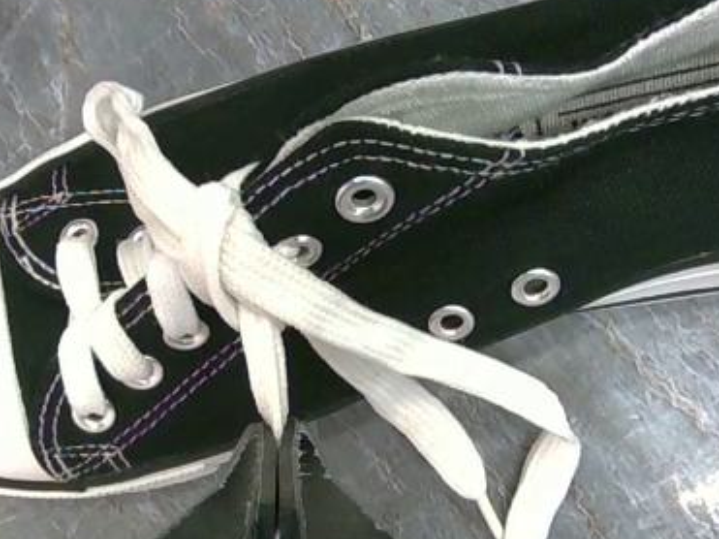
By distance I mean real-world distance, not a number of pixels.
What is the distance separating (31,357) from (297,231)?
0.08 meters

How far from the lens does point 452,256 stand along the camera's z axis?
0.14 metres

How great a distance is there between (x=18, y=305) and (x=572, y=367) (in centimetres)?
13.1

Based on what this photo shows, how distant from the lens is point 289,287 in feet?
0.43

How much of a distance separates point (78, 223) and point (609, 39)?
0.12m

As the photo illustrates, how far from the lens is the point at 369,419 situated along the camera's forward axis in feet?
0.63

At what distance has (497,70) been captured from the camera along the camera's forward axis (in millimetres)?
131

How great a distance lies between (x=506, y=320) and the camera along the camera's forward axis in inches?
6.01

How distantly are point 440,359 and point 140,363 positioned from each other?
6.3 cm

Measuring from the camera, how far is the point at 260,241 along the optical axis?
0.13 m

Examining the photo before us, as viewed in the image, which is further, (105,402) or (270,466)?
(105,402)

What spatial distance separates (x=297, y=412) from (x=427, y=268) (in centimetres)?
4.3

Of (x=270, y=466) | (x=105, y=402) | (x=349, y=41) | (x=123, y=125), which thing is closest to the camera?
(x=270, y=466)

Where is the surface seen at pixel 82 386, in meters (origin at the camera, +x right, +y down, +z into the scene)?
(-0.060, 0.025, 0.159)

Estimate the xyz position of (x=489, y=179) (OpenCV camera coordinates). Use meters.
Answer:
(0.021, -0.015, 0.131)

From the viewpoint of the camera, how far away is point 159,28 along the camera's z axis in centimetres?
21.5

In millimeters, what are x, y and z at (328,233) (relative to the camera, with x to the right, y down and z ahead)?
(-6, -6, 135)

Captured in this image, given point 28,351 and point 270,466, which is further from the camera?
point 28,351

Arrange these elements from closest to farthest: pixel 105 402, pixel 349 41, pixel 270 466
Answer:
pixel 270 466 → pixel 105 402 → pixel 349 41

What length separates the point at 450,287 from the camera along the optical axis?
14.6cm

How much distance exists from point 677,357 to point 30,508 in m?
0.18

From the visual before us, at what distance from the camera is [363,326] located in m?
0.14

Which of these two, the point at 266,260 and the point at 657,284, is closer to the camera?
the point at 266,260
